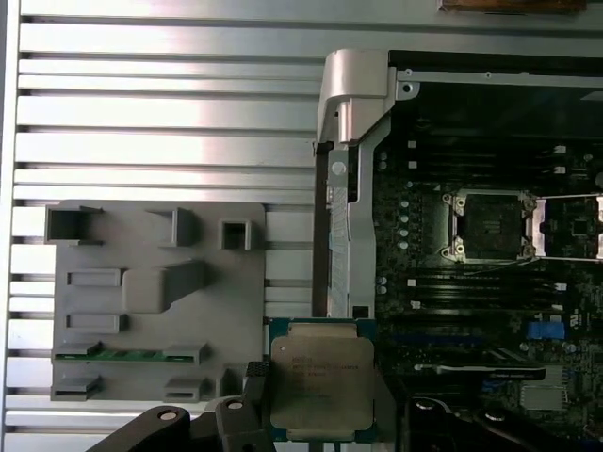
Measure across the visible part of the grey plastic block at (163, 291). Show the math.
Physical size ≈ 2.8 cm
Edges: (160, 267), (166, 308)
Apparent size = √((166 - 160)² + (308 - 267)²) = 41 px
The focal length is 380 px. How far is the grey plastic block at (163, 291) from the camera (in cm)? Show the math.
Depth = focal length · physical size / apparent size = 380 · 2.8 / 41 = 26.0 cm
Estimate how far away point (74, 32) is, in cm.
40.4
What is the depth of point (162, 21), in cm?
40.5
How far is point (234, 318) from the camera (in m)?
0.389
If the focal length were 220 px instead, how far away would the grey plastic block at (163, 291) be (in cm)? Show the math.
Depth = focal length · physical size / apparent size = 220 · 2.8 / 41 = 15.0 cm
